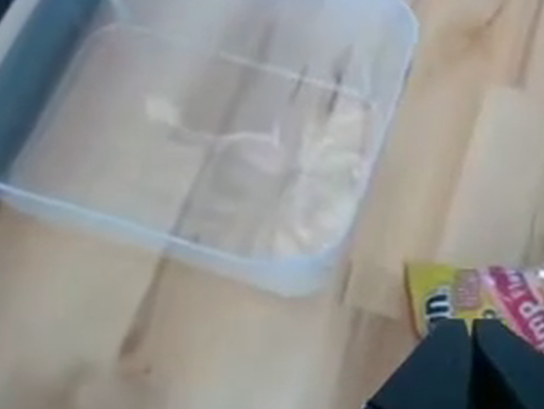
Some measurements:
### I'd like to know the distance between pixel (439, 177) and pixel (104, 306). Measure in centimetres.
18.3

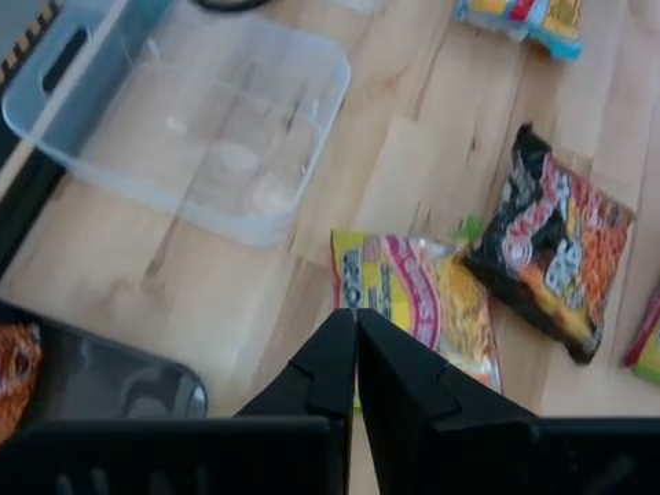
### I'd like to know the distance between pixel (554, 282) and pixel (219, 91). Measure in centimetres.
30.3

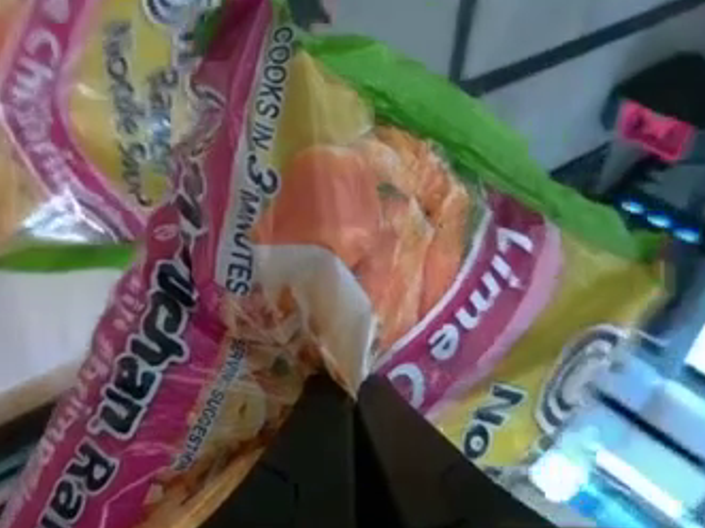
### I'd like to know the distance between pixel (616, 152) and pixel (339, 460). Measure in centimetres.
308.9

